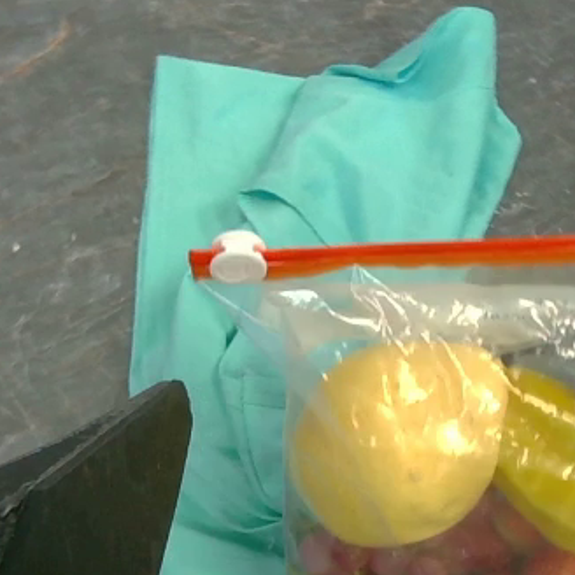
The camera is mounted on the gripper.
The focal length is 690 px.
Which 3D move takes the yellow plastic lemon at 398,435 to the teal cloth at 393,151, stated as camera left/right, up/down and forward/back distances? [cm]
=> left: 0.1 / up: 15.7 / forward: 27.6
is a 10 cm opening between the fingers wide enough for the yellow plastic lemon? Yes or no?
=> yes
